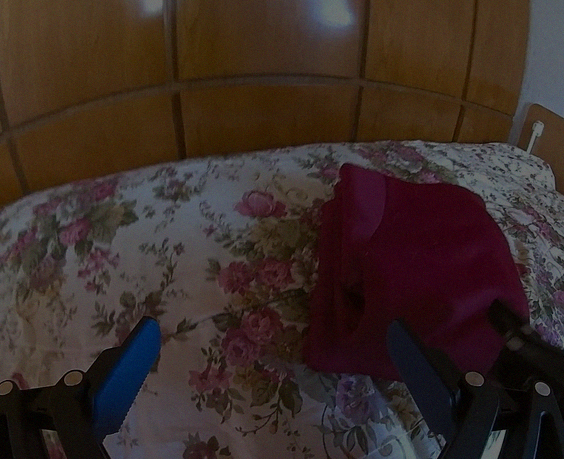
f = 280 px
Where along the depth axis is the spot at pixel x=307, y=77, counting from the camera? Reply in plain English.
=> About 523 mm.
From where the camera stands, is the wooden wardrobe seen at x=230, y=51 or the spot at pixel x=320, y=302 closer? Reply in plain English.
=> The closer one is the spot at pixel x=320, y=302.
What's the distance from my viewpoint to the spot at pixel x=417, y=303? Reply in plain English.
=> About 154 mm from the camera.
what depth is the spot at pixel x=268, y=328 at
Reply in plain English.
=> The camera is 222 mm from the spot at pixel x=268, y=328.
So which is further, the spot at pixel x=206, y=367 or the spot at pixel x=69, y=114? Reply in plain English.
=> It would be the spot at pixel x=69, y=114.
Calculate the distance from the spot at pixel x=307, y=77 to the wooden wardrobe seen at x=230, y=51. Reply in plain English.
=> I'd say 168 mm.
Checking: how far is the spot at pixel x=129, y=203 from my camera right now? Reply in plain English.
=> Its depth is about 364 mm.
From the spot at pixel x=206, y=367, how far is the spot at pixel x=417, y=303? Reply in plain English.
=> Just about 156 mm.
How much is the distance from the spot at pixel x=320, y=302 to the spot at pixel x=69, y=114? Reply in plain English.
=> ~560 mm
